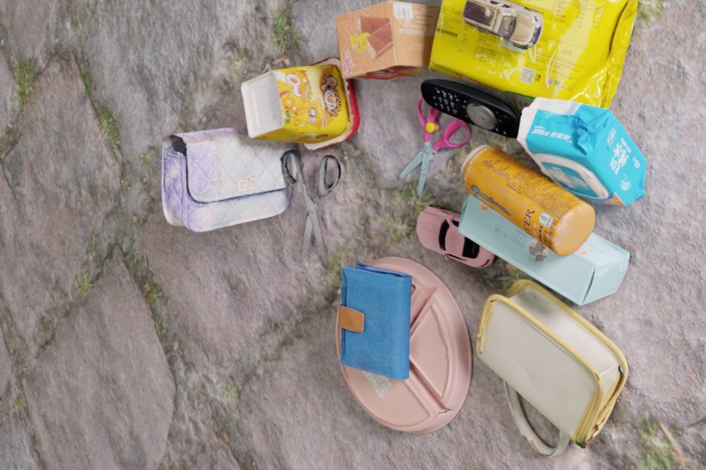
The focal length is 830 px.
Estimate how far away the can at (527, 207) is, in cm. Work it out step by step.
Edge pixels: (466, 158), (587, 239)
Physical size ~ 14.9 cm
Size in the image = sqrt((587 - 466)**2 + (239 - 158)**2) = 146 px
Depth = focal length * physical size / size in the image = 830 * 14.9 / 146 = 84.7 cm
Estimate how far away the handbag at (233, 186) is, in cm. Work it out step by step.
Edge pixels: (160, 183), (290, 183)
Physical size ~ 17.9 cm
Size in the image = 290 - 160 = 130 px
Depth = focal length * physical size / size in the image = 830 * 17.9 / 130 = 114.3 cm
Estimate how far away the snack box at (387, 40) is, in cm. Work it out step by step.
Edge pixels: (336, 27), (435, 27)
Physical size ~ 12.1 cm
Size in the image = 435 - 336 = 99 px
Depth = focal length * physical size / size in the image = 830 * 12.1 / 99 = 101.4 cm
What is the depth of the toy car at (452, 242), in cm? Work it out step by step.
Edge pixels: (416, 221), (494, 257)
Physical size ~ 10.3 cm
Size in the image = sqrt((494 - 416)**2 + (257 - 221)**2) = 86 px
Depth = focal length * physical size / size in the image = 830 * 10.3 / 86 = 99.4 cm
